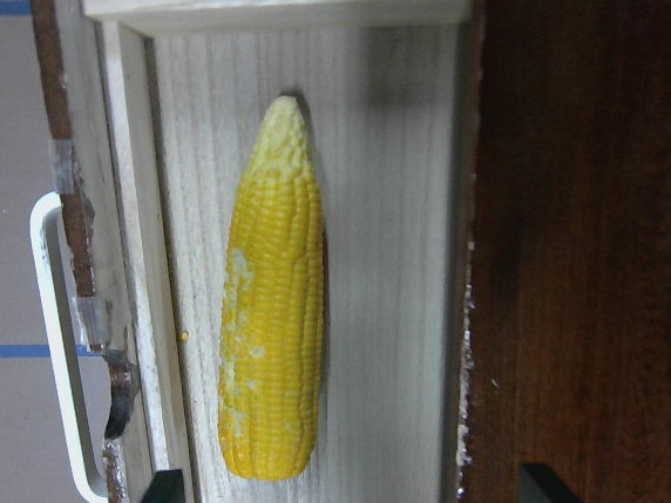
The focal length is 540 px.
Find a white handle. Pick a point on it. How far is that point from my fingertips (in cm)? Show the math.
Where the fingertips would meet: pixel (346, 478), depth ~ 16.0 cm
White handle: pixel (45, 217), depth ~ 25.2 cm
Forward = object depth - fingertip depth = 25.2 - 16.0 = 9.2 cm
Right of the fingertips ~ -13.2 cm
Down from the fingertips ~ -8.8 cm
Straight-line distance = sqrt(forward**2 + right**2 + down**2) = sqrt(9.2**2 + (-13.2)**2 + (-8.8)**2) = 18.3 cm
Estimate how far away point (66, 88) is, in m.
0.198
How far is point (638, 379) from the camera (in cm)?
21.3
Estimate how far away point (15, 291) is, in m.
0.405
